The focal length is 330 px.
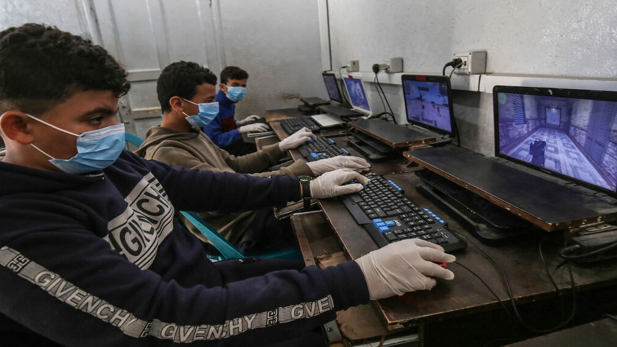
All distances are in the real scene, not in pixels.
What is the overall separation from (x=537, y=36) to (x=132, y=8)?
11.8 feet

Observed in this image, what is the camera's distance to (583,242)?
27.6 inches

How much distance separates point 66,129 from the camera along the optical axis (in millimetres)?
668

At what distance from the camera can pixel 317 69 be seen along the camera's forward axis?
3879mm

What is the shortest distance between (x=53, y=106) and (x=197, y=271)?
56cm

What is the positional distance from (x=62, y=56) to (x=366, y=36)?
2.26 metres

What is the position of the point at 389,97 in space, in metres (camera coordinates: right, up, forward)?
(0.55, 0.52, 2.25)

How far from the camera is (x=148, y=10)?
332cm

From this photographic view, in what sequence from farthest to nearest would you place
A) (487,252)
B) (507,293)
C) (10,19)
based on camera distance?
1. (10,19)
2. (487,252)
3. (507,293)

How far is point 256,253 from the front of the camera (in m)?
1.37

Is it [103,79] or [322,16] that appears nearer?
[103,79]

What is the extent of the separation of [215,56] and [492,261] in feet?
11.6

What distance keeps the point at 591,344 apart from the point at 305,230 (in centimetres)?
73

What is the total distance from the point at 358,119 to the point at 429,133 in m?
0.71

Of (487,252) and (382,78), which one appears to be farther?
(382,78)

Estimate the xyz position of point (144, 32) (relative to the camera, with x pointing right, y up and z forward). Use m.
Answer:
(-1.73, 1.49, 3.37)

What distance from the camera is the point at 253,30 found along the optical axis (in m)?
3.58

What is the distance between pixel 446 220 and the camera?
906mm

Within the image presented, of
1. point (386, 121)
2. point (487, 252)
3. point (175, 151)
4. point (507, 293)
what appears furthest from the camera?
point (386, 121)

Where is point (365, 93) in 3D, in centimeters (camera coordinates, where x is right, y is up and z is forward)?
(38, 53, 220)

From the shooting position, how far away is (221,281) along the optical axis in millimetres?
1031

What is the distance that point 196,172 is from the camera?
1197 millimetres

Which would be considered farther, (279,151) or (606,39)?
(279,151)
